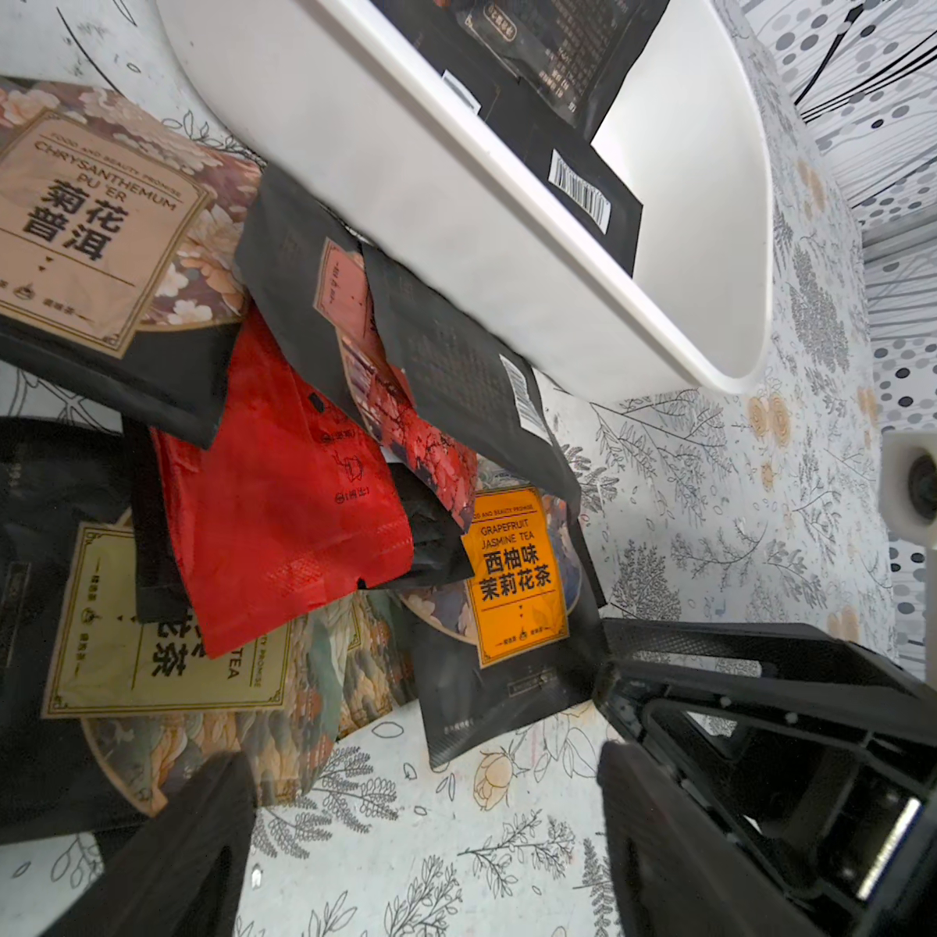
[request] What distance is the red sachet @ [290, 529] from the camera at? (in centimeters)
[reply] approx. 11.3 cm
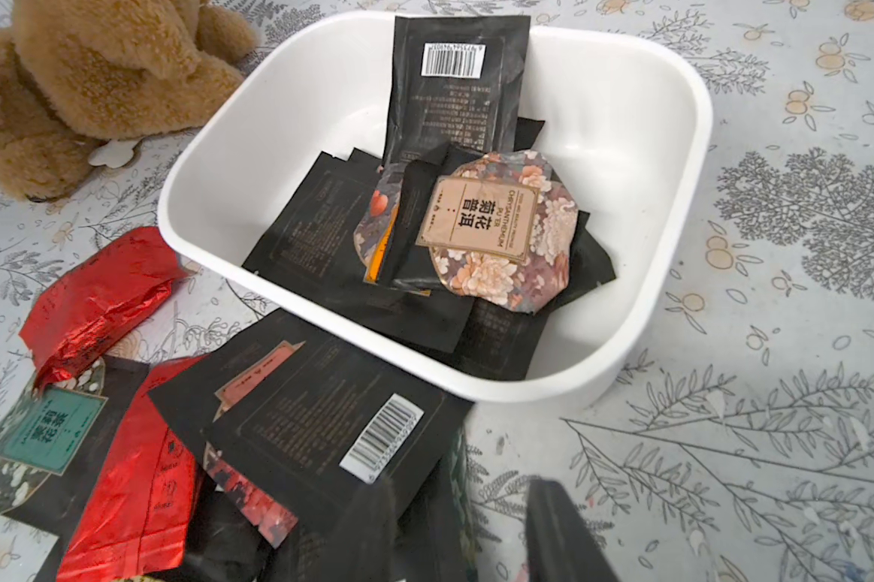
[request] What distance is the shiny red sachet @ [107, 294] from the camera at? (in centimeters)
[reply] approx. 28.7 cm
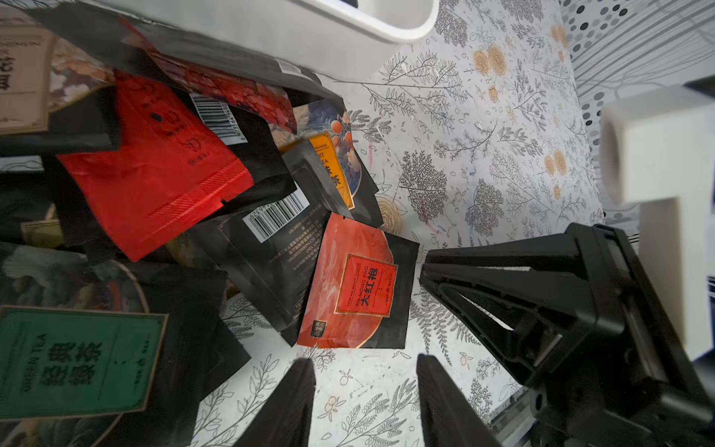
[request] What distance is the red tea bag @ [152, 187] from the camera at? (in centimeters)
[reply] approx. 10.0 cm
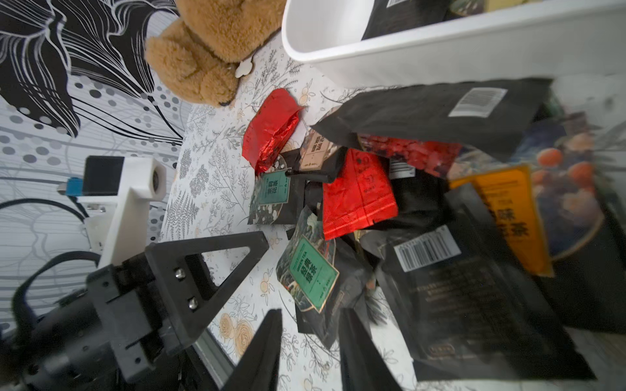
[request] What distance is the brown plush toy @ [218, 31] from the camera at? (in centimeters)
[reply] approx. 28.6 cm
